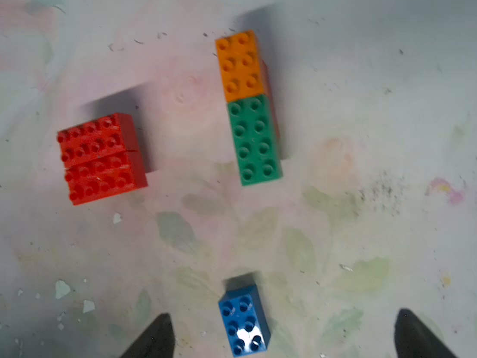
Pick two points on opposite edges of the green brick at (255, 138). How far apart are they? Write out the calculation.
Physical size ≈ 3.4 cm
Edges: (234, 143), (276, 135)
Size in the image = √((276 − 234)² + (143 − 135)²) = 43 px
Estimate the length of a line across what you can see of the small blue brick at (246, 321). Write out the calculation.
Physical size ≈ 3.5 cm
Edges: (225, 327), (264, 316)
Size in the image = √((264 − 225)² + (327 − 316)²) = 41 px
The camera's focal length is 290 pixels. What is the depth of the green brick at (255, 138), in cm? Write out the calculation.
Distance from the camera = focal length × physical size / size in the image = 290 × 3.4 / 43 = 22.9 cm
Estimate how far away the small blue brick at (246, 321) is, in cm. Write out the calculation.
Distance from the camera = focal length × physical size / size in the image = 290 × 3.5 / 41 = 24.8 cm
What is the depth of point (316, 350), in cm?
26.4
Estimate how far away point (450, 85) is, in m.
0.241
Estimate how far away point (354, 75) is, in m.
0.254
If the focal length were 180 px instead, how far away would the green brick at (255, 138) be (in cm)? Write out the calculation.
Distance from the camera = focal length × physical size / size in the image = 180 × 3.4 / 43 = 14.2 cm
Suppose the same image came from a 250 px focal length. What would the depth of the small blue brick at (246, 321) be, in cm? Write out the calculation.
Distance from the camera = focal length × physical size / size in the image = 250 × 3.5 / 41 = 21.3 cm
